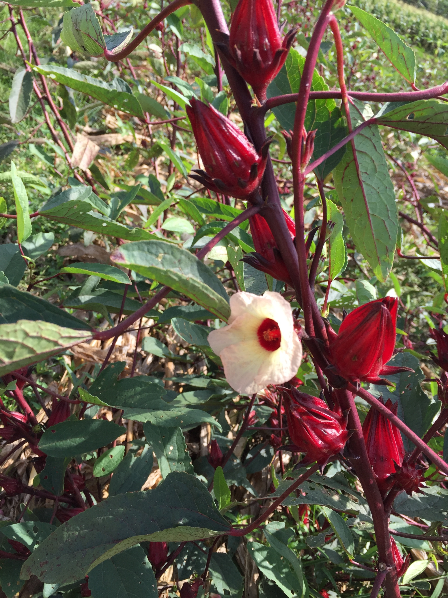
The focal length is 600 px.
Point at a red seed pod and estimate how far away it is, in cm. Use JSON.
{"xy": [224, 153], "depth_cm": 25.5}
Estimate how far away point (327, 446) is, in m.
0.283
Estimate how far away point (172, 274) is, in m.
0.221
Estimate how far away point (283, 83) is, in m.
0.339
